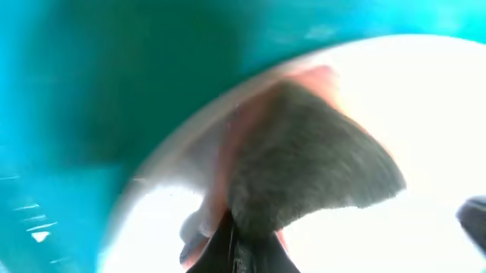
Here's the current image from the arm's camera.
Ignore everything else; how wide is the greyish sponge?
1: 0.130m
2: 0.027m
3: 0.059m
3
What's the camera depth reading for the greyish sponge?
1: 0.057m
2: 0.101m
2
